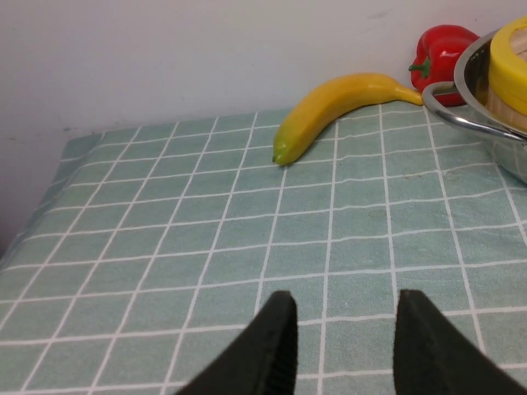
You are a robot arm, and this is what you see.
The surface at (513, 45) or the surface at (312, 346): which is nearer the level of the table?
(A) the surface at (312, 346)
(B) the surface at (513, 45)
(A)

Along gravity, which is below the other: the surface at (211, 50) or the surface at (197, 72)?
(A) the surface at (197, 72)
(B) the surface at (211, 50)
(A)

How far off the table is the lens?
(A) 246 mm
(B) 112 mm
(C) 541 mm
(A)

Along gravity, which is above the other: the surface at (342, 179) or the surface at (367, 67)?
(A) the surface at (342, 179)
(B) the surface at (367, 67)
(B)

